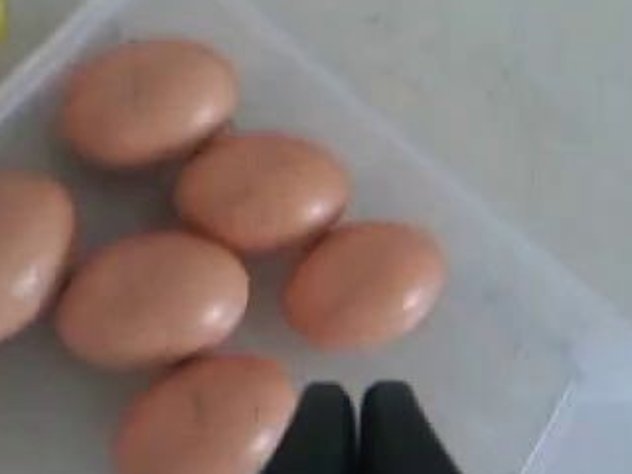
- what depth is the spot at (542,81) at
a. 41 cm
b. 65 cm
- a
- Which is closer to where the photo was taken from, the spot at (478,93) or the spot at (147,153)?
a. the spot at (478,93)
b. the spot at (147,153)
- b
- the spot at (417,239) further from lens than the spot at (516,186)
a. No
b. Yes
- a
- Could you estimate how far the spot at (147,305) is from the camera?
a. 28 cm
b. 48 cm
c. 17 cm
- a
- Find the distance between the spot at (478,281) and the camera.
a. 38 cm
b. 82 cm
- a
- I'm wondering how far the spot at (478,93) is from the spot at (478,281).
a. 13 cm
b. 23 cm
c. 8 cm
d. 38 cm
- c
